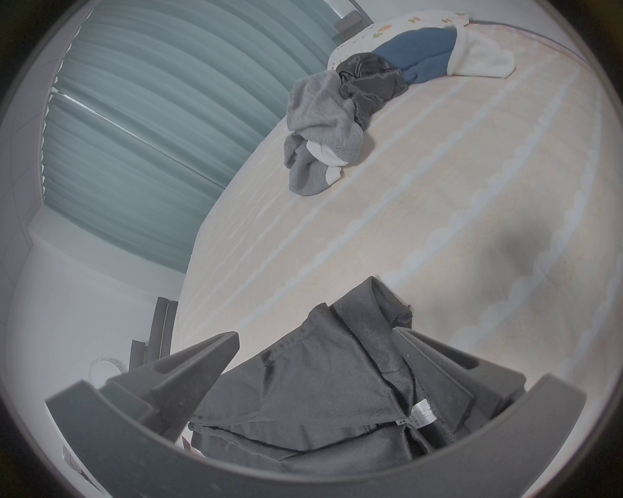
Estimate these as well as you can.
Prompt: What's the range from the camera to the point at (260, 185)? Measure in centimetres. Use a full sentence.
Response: Relative to the camera, the point at (260, 185) sits at a depth of 52.2 cm.

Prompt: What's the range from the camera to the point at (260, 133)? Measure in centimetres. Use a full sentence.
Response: Relative to the camera, the point at (260, 133) sits at a depth of 115.7 cm.

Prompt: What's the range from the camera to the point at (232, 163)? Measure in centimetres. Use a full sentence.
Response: Relative to the camera, the point at (232, 163) sits at a depth of 128.7 cm.

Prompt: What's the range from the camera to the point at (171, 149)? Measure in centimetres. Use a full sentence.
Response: Relative to the camera, the point at (171, 149) sits at a depth of 104.1 cm.

